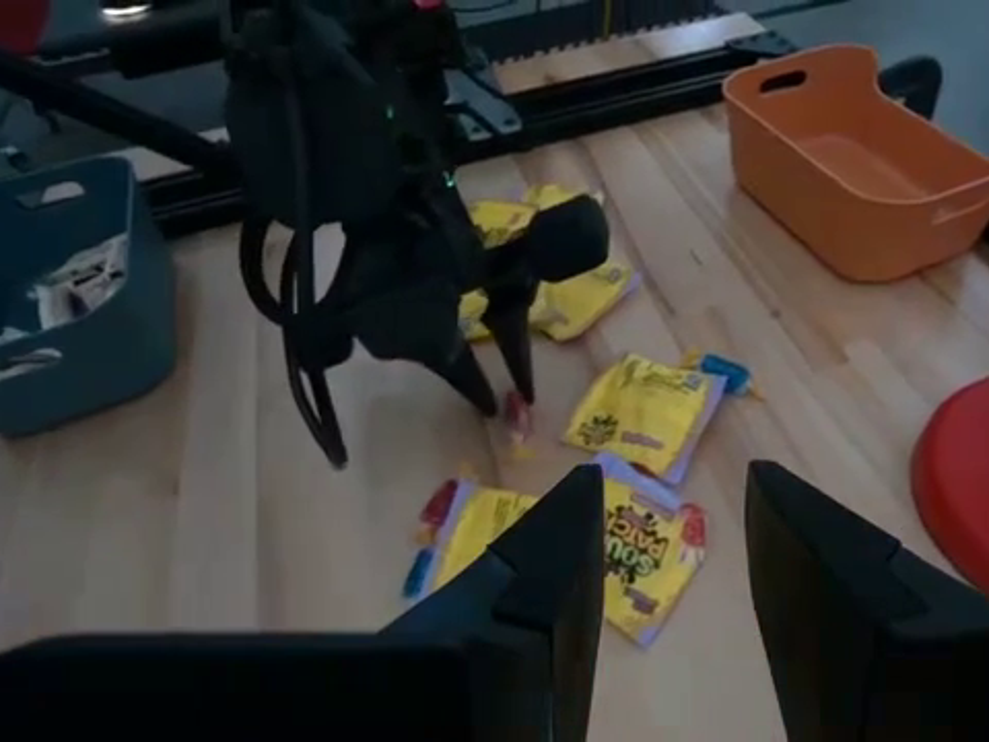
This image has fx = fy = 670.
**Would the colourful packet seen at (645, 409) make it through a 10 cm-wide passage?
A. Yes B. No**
A

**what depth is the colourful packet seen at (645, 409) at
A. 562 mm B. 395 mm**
B

